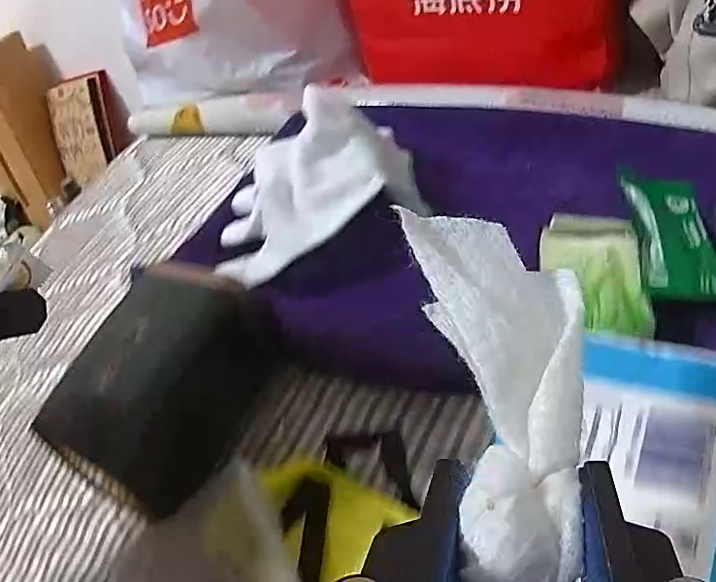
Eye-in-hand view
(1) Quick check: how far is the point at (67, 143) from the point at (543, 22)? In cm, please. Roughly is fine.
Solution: 86 cm or so.
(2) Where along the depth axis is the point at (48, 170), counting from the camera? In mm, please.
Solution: Close to 985 mm.
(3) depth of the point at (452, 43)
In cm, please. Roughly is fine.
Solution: It's 47 cm away.
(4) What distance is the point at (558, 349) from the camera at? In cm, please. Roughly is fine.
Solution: Approximately 12 cm.
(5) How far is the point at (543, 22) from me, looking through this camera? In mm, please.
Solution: Maybe 421 mm.
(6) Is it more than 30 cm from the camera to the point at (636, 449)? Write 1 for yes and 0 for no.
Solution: 0
